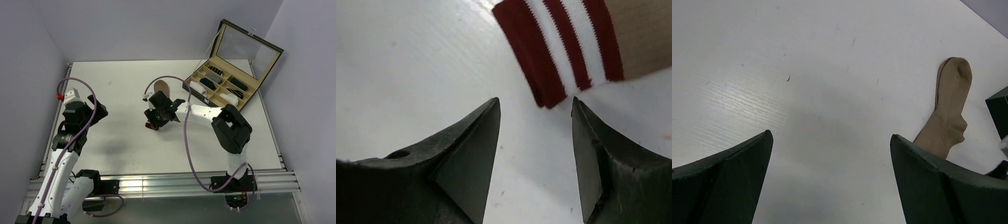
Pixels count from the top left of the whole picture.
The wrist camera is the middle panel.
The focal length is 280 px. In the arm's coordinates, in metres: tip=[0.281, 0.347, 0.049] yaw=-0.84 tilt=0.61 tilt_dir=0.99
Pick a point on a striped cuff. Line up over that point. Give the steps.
Striped cuff: at (557, 38)
Spot straight below the gripper: (545, 87)
Error right in the picture ≈ 0.007 m
Error up in the picture ≈ 0.032 m
Picture right, in the arm's axes = (cos(yaw), sin(yaw)) = (cos(-0.84), sin(-0.84)) = (0.667, -0.745)
Picture up, in the arm's axes = (-sin(yaw), cos(yaw)) = (0.745, 0.667)
Move = error right × picture right + error up × picture up = 0.007 × (0.667, -0.745) + 0.032 × (0.745, 0.667) = (0.029, 0.016) m
Goal = tip + move = (0.281, 0.347) + (0.029, 0.016) = (0.310, 0.363) m
Distance to move = √(0.029² + 0.016²) = 0.033 m
Lined up already (within 0.02 m)? 0.033 ≥ 0.02, so no
